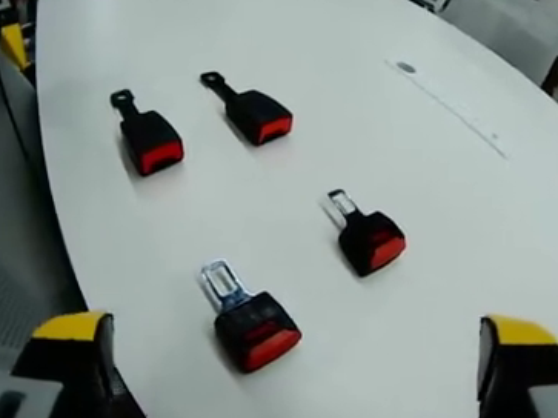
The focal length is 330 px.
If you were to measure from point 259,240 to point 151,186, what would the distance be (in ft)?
0.378

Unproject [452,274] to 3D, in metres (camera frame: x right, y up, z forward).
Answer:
(0.174, -0.069, 0.291)

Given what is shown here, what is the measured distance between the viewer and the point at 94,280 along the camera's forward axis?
0.754 feet

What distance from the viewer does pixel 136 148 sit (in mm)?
282

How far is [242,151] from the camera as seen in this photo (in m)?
0.341

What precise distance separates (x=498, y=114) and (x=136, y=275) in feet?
2.197

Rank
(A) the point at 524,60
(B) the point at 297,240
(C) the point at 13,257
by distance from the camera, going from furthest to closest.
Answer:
(A) the point at 524,60
(B) the point at 297,240
(C) the point at 13,257

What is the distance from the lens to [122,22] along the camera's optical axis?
496 millimetres

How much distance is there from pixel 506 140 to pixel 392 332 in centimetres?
44.2

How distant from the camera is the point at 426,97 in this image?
1.612 feet

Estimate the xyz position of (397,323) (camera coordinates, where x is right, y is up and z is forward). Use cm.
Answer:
(10.0, -9.9, 25.4)

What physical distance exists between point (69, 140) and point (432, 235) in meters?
0.411

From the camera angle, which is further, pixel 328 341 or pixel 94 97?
pixel 94 97

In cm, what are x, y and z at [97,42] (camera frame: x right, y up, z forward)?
(-31.4, 27.8, 44.1)

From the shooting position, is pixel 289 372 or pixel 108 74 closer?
pixel 289 372

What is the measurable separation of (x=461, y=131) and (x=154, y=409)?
20.90 inches

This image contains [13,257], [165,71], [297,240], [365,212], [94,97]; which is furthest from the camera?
[165,71]

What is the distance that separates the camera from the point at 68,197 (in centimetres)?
26.7

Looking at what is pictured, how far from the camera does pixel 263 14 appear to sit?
592 millimetres

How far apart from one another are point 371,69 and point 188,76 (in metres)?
0.310

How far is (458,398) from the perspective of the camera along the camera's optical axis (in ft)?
0.706

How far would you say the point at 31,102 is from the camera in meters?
0.338

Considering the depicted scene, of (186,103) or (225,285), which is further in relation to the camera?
(186,103)
